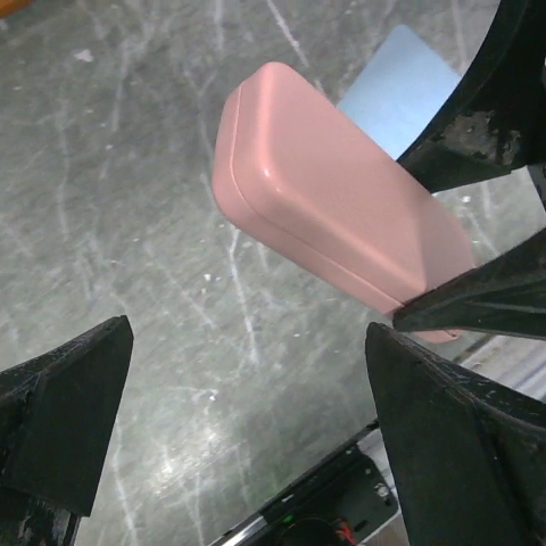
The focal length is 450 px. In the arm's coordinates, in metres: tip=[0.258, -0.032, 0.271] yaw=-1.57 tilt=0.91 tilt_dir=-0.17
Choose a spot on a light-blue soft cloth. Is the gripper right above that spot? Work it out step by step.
Light-blue soft cloth: at (397, 93)
Where the gripper would land: (195, 303)
Offset right in the image: about 0.205 m
Offset up in the image: about 0.213 m
Image right, in the arm's axes = (cos(yaw), sin(yaw)) = (cos(-1.57), sin(-1.57)) = (0.001, -1.000)
Image up, in the arm's axes = (-sin(yaw), cos(yaw)) = (1.000, 0.001)
Move = offset right * image right + offset up * image up = 0.205 * (0.001, -1.000) + 0.213 * (1.000, 0.001) = (0.213, -0.205) m
Target = tip + move = (0.258, -0.032) + (0.213, -0.205) = (0.471, -0.237) m
Length of the move = sqrt(0.213^2 + (-0.205)^2) = 0.296 m
Lined up (within 0.02 m)? 0.296 >= 0.02, so no
